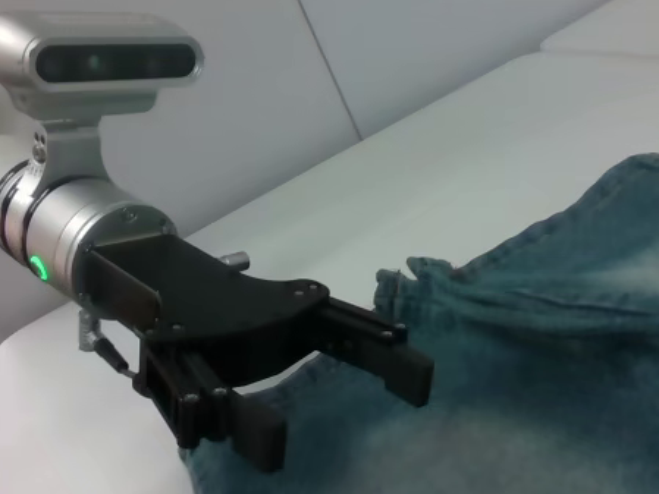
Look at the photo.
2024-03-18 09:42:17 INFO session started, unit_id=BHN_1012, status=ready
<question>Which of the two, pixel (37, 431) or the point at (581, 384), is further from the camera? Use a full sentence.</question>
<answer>Between pixel (37, 431) and the point at (581, 384), the greater distance from the camera belongs to pixel (37, 431).</answer>
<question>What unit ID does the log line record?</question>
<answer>The log line records the unit ID BHN_1012.</answer>
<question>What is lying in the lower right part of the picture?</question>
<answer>Blue denim fabric</answer>
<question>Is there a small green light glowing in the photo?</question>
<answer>Yes, there is.</answer>
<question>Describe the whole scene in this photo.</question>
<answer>A silver and black robotic arm with a two-fingered gripper reaches in from the left over a white surface. A piece of blue denim fabric lies on the surface beneath and beside the gripper. A plain light-coloured wall or panel with a thin dark seam is behind it.</answer>
